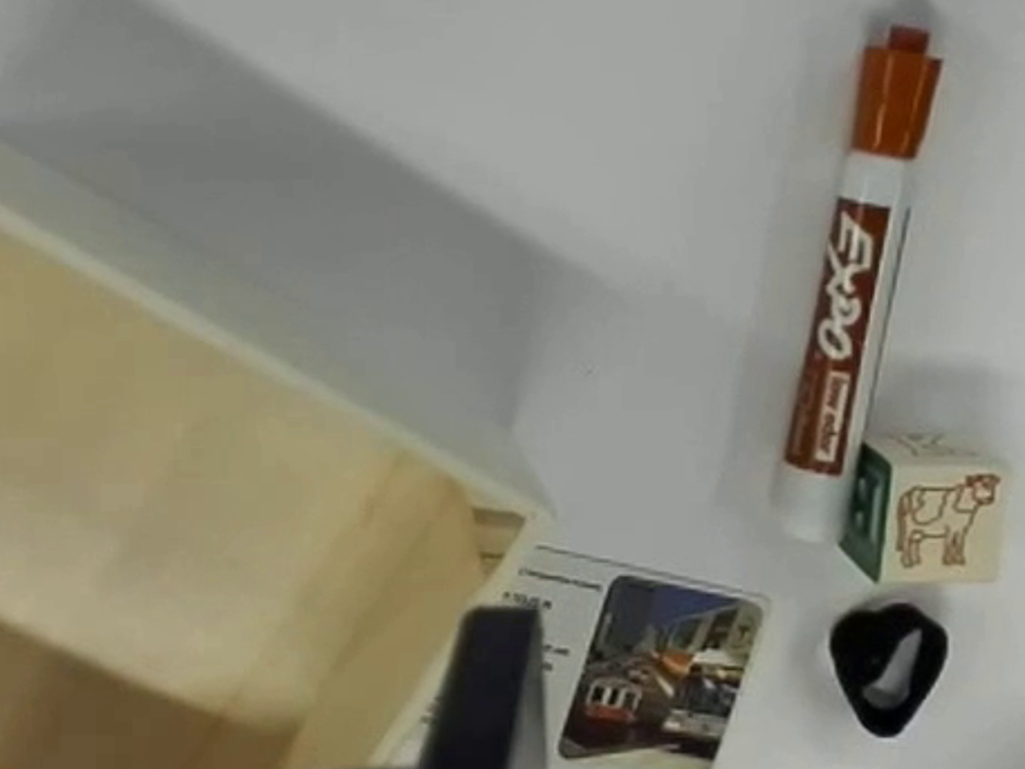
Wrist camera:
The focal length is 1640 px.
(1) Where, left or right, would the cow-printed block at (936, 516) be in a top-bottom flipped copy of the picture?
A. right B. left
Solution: A
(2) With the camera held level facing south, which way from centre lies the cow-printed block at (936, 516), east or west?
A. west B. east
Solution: A
